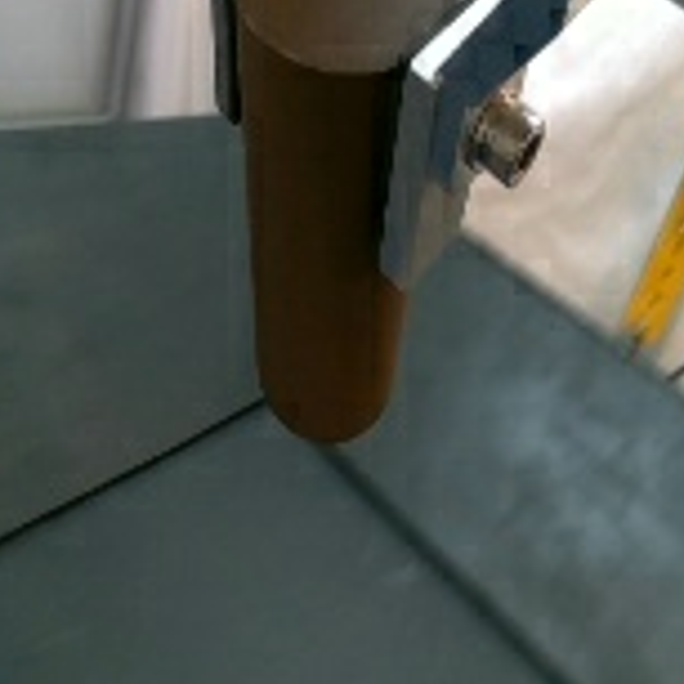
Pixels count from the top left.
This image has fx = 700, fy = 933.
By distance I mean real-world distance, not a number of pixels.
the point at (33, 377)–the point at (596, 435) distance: 44.2 centimeters
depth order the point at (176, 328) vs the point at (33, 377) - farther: the point at (176, 328)
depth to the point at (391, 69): 11.8 centimeters
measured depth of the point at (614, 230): 70.1 centimeters
